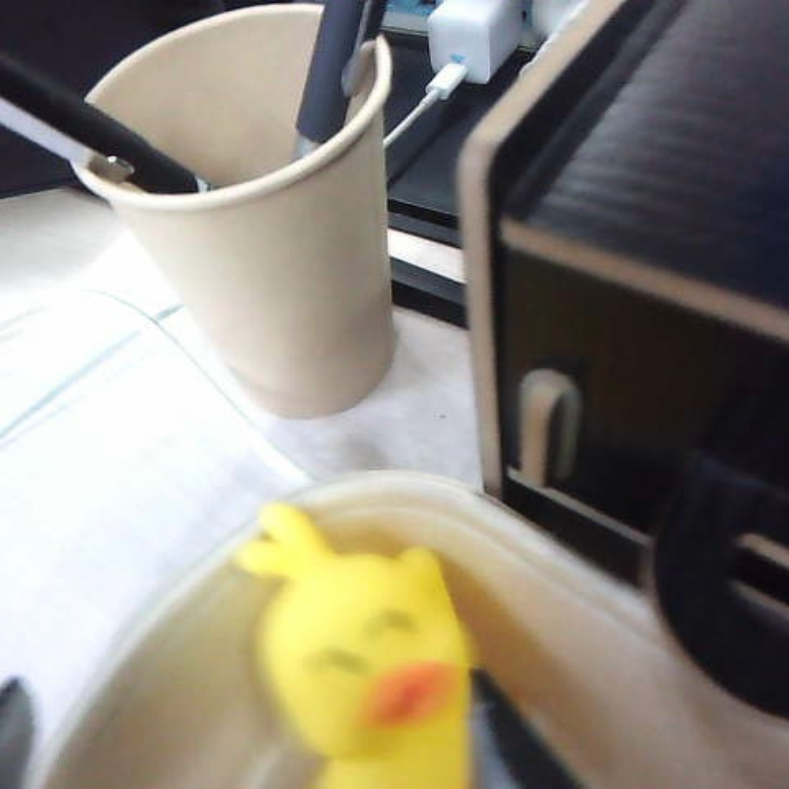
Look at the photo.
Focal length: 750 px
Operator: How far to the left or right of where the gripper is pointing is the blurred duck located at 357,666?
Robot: right: 0.014 meters
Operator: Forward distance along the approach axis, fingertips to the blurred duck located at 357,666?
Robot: 0.026 meters
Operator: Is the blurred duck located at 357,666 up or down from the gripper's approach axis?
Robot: down
